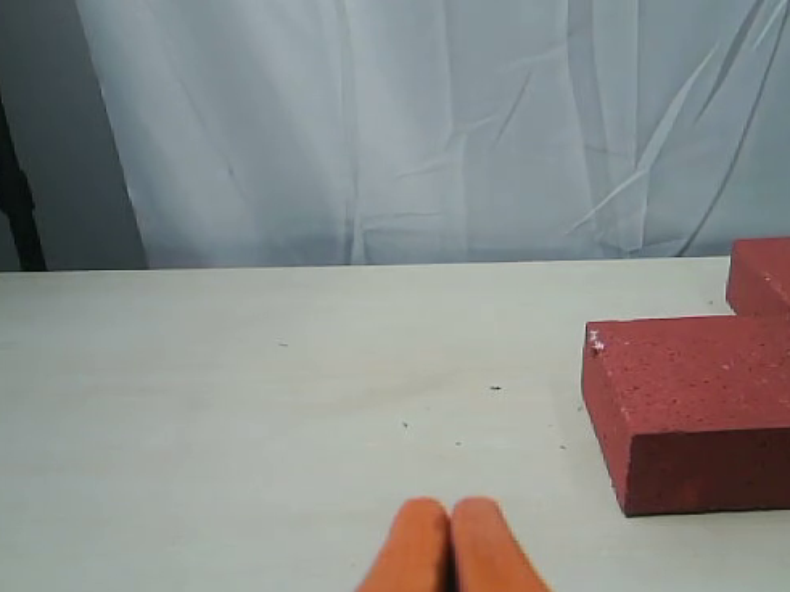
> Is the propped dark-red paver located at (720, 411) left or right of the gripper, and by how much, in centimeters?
Right by 13.6 cm
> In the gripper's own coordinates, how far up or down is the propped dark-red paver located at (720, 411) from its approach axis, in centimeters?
Down by 9.4 cm
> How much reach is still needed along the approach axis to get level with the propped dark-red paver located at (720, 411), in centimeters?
Approx. 25.6 cm
